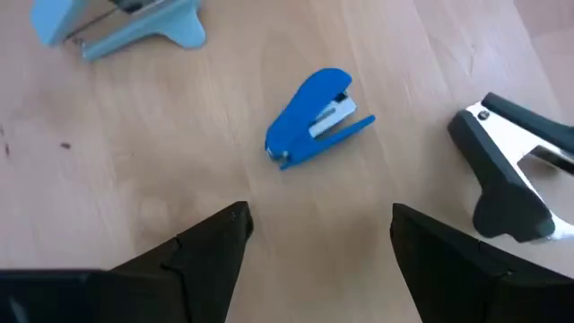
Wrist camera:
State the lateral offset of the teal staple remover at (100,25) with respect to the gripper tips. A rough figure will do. 8 centimetres left.
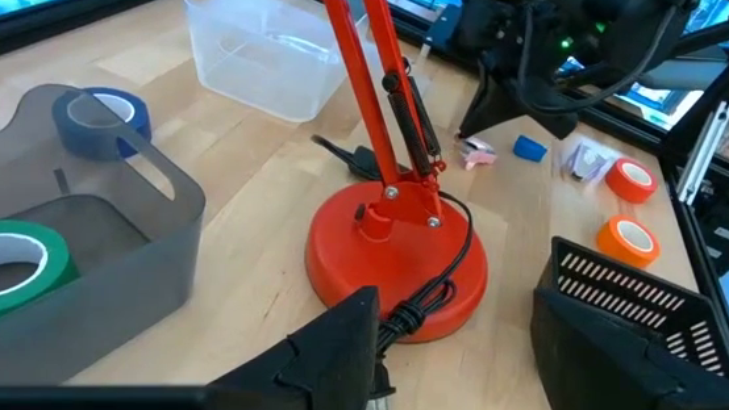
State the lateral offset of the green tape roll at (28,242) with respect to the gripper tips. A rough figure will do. 23 centimetres left.
